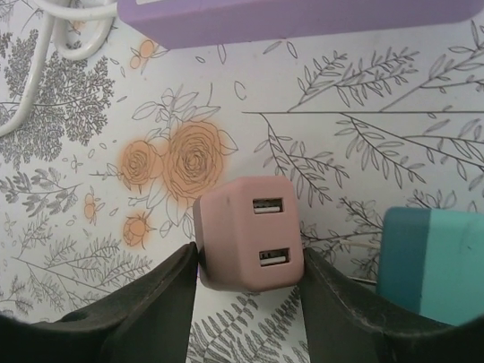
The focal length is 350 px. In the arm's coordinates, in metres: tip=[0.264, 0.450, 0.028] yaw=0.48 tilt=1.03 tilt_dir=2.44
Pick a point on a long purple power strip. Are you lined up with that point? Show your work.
Long purple power strip: at (296, 14)
Spot straight below the gripper: (247, 255)
Gap right in the picture ≈ 0.024 m
Gap up in the picture ≈ 0.096 m
Picture right, in the arm's axes = (cos(yaw), sin(yaw)) = (cos(0.48), sin(0.48)) = (0.887, 0.462)
Picture up, in the arm's axes = (-sin(yaw), cos(yaw)) = (-0.462, 0.887)
Move = gap right * picture right + gap up * picture up = 0.024 * (0.887, 0.462) + 0.096 * (-0.462, 0.887) = (-0.023, 0.096) m
Target = tip + move = (0.264, 0.450) + (-0.023, 0.096) = (0.241, 0.546) m
Length of the move = sqrt((-0.023)^2 + 0.096^2) = 0.099 m
Lined up (within 0.02 m)? 0.099 >= 0.02, so no
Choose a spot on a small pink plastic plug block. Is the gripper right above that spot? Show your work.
Small pink plastic plug block: at (250, 234)
Spot straight below the gripper: (247, 255)
Gap right in the picture ≈ 0.017 m
Gap up in the picture ≈ 0.009 m
Picture right, in the arm's axes = (cos(yaw), sin(yaw)) = (cos(0.48), sin(0.48)) = (0.887, 0.462)
Picture up, in the arm's axes = (-sin(yaw), cos(yaw)) = (-0.462, 0.887)
Move = gap right * picture right + gap up * picture up = 0.017 * (0.887, 0.462) + 0.009 * (-0.462, 0.887) = (0.011, 0.016) m
Target = tip + move = (0.264, 0.450) + (0.011, 0.016) = (0.275, 0.466) m
Length of the move = sqrt(0.011^2 + 0.016^2) = 0.019 m
Lined up (within 0.02 m)? 0.019 < 0.02, so yes
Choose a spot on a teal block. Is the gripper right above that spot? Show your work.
Teal block: at (456, 265)
Spot straight below the gripper: (247, 255)
Gap right in the picture ≈ 0.077 m
Gap up in the picture ≈ 0.001 m
Picture right, in the arm's axes = (cos(yaw), sin(yaw)) = (cos(0.48), sin(0.48)) = (0.887, 0.462)
Picture up, in the arm's axes = (-sin(yaw), cos(yaw)) = (-0.462, 0.887)
Move = gap right * picture right + gap up * picture up = 0.077 * (0.887, 0.462) + 0.001 * (-0.462, 0.887) = (0.068, 0.036) m
Target = tip + move = (0.264, 0.450) + (0.068, 0.036) = (0.332, 0.486) m
Length of the move = sqrt(0.068^2 + 0.036^2) = 0.077 m
Lined up (within 0.02 m)? 0.077 >= 0.02, so no
